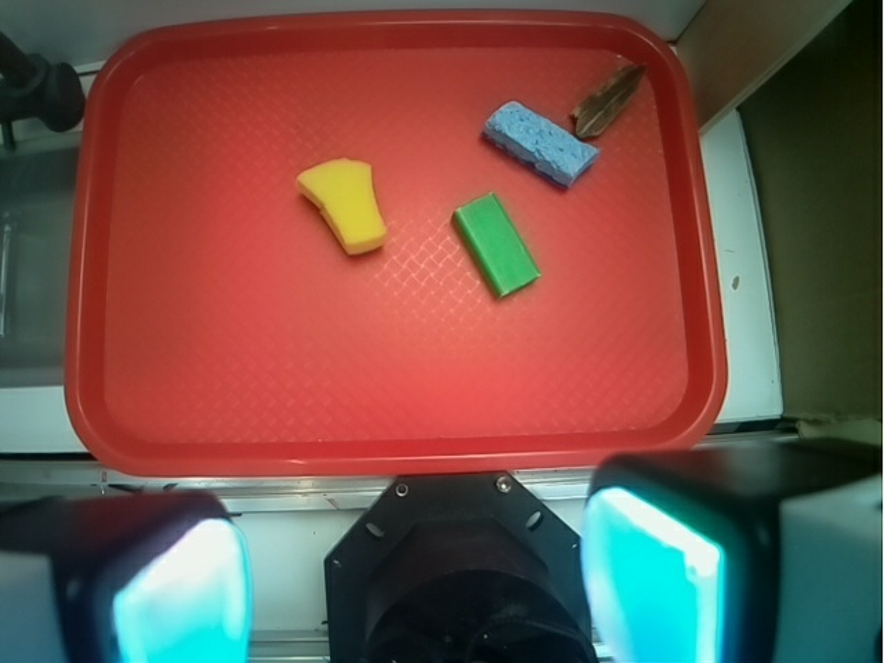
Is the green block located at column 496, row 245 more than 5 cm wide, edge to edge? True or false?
false

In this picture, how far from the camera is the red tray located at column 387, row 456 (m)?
0.271 m

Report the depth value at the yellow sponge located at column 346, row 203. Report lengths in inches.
11.4 in

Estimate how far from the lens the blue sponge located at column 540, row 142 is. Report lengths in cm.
29.6 cm

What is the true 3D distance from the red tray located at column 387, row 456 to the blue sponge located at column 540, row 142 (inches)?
8.8 in

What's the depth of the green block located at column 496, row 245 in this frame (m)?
0.292 m

